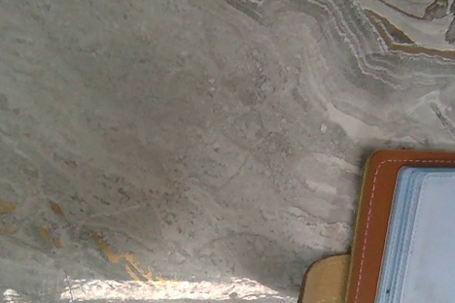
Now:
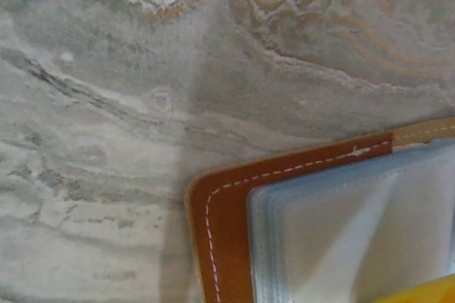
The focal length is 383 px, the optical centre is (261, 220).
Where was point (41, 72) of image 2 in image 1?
[439, 113]
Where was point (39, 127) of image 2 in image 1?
[429, 136]
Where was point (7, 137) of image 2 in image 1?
[418, 138]
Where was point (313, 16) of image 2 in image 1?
out of view
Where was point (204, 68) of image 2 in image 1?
out of view
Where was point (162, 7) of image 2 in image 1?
out of view
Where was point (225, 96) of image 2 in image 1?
out of view
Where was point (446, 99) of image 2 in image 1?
out of view
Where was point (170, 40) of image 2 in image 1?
out of view
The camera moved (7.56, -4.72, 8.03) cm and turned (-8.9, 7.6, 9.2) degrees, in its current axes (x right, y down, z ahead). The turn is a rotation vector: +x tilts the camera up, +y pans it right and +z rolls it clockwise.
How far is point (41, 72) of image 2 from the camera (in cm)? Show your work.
Same point in image 1: (439, 113)
Lens distortion: small
Without the rotation = (439, 113) rotated by (8.9, -7.6, -9.2) degrees = (365, 29)
Shift in x = 365 − 41 = 324 px
Pixels from centre = 365 − 261 = 104 px
Depth = (focal length × move right − pixels from centre × move ahead) ÷ shift = (383 × 7.56 − 104 × 8.03) ÷ 324 = (2895.48 − 835.12) ÷ 324 = 2060.36 ÷ 324 = 6.4 cm
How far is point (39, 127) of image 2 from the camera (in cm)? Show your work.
Same point in image 1: (429, 136)
Lens distortion: small
Without the rotation = (429, 136) rotated by (8.9, -7.6, -9.2) degrees = (358, 54)
Shift in x = 358 − 39 = 319 px
Pixels from centre = 358 − 261 = 97 px
Depth = (focal length × move right − pixels from centre × move ahead) ÷ shift = (383 × 7.56 − 97 × 8.03) ÷ 319 = (2895.48 − 778.91) ÷ 319 = 2116.57 ÷ 319 = 6.6 cm
